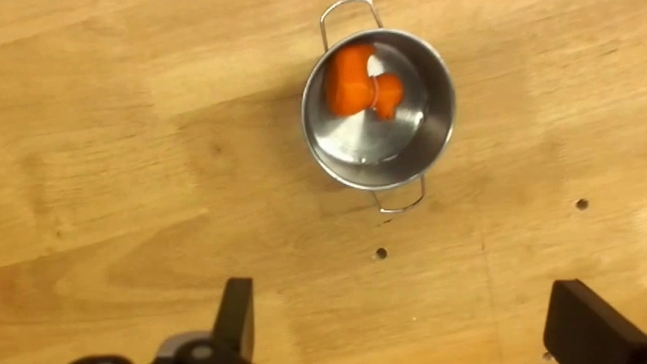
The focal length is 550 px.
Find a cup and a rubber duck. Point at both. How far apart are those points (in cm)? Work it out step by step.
Cup: at (444, 121), depth ~ 37.3 cm
Rubber duck: at (350, 83), depth ~ 35.3 cm
Offset across the image ~ 6.9 cm
Depth offset = 37.3 - 35.3 = 2.0 cm
Total distance = sqrt(offset across the image**2 + depth offset**2) = sqrt(6.9**2 + 2.0**2) = 7.2 cm
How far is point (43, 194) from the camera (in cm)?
41.9
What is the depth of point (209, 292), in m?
0.447
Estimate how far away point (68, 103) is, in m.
0.398
